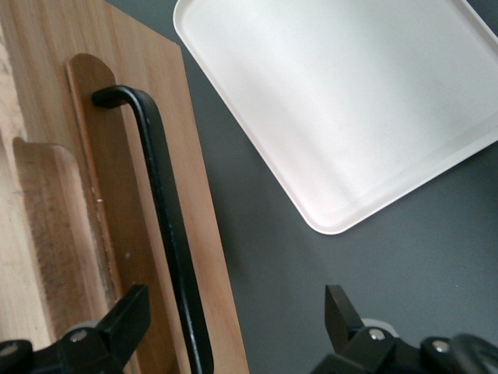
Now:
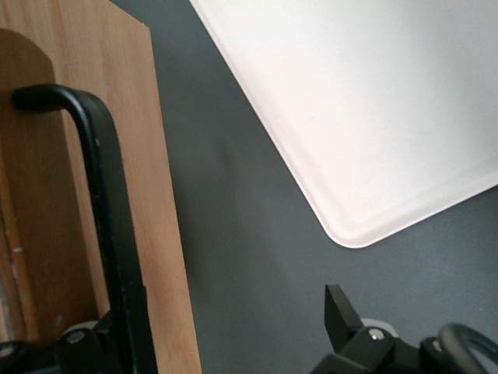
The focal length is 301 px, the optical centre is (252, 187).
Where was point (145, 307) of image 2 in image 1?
on the gripper
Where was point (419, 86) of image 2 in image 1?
[374, 84]
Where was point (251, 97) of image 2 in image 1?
[234, 109]
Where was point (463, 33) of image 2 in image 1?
[407, 34]
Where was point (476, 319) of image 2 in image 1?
[454, 295]
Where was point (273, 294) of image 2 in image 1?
[267, 281]
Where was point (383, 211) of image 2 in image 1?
[355, 199]
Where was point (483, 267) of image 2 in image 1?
[454, 245]
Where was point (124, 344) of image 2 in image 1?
on the gripper
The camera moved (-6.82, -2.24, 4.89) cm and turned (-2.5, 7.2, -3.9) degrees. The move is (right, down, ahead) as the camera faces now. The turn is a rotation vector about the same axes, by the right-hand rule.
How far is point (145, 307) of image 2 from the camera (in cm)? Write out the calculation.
Match in image 1: it moves with the camera, so can't triangulate
Depth: about 11.8 cm
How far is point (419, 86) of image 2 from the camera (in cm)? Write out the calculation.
Match in image 1: (374, 84)
Lens distortion: small
Without the rotation = (374, 84) rotated by (2.5, -7.2, 3.9) degrees = (340, 81)
Parallax in x = 340 - 419 = -79 px
Pixels from centre = 340 - 252 = 88 px
Depth = (focal length * move right - pixels from centre * move ahead) / parallax = (301 * (-6.82) - 88 * 4.89) / (-79) = (-2052.82 - 430.32) / (-79) = -2483.14 / (-79) = 31.4 cm
